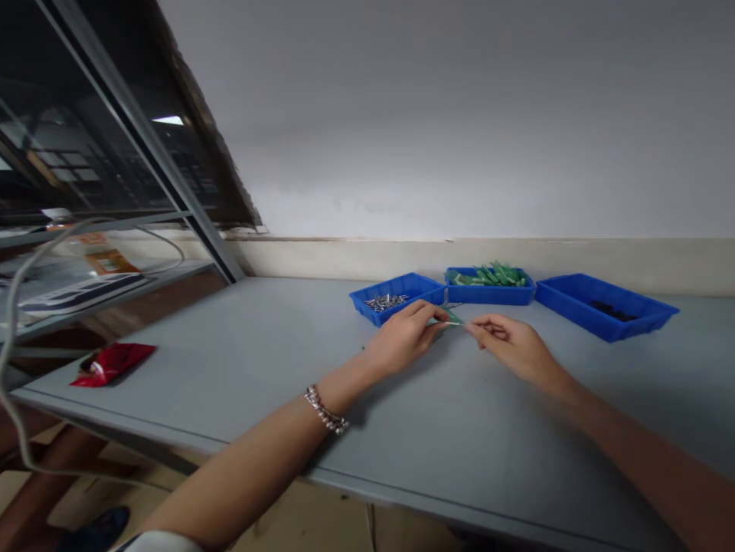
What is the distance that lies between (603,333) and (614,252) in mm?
196

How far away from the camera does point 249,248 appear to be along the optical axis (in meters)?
0.655

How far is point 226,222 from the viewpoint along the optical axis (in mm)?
649

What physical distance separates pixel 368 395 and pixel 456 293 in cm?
24.4

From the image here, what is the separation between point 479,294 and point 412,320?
20.6cm

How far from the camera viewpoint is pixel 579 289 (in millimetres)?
360

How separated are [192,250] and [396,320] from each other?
763mm

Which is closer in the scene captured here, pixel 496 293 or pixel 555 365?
pixel 555 365

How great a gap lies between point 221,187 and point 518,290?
0.690 meters

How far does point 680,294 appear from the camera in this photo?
34.0cm

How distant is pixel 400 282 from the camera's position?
461mm

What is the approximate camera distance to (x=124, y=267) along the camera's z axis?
64.2 centimetres

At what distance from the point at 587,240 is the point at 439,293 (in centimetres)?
28.5

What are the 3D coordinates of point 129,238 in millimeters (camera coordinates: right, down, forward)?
(-748, -157, 866)

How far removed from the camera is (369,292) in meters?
0.432

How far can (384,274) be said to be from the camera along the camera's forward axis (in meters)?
0.554

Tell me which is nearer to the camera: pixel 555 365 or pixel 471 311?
pixel 555 365

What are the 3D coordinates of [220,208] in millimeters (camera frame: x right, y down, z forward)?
(-356, -219, 633)

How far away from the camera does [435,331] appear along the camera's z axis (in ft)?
0.877

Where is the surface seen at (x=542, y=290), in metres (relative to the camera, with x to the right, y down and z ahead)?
(0.304, 0.035, 0.371)
